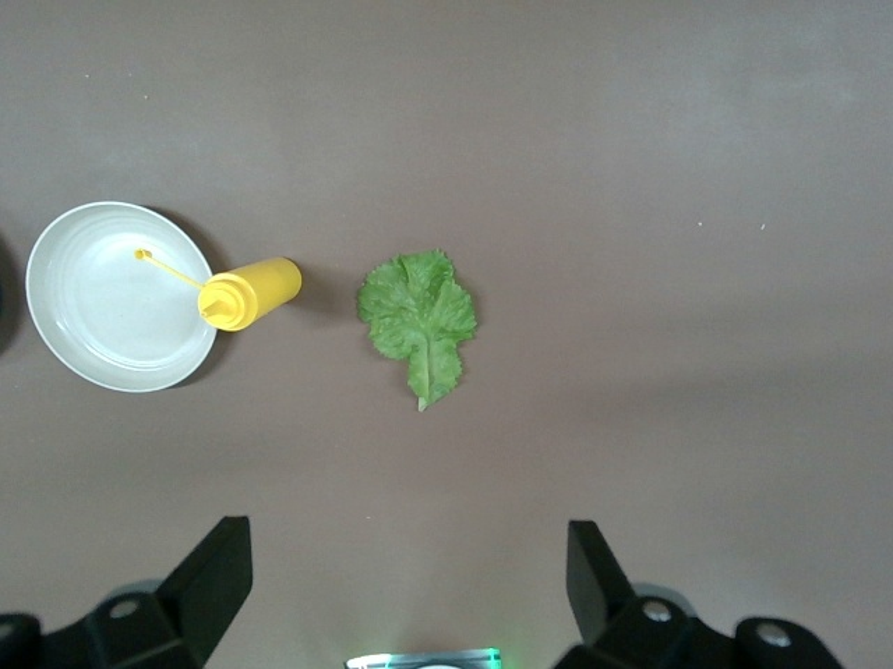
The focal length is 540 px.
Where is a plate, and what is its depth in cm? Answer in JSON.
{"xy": [113, 314], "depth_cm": 57.4}
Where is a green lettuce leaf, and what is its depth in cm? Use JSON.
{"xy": [413, 305], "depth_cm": 56.0}
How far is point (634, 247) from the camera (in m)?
0.56
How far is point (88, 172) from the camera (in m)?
0.55
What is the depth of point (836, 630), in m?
0.66
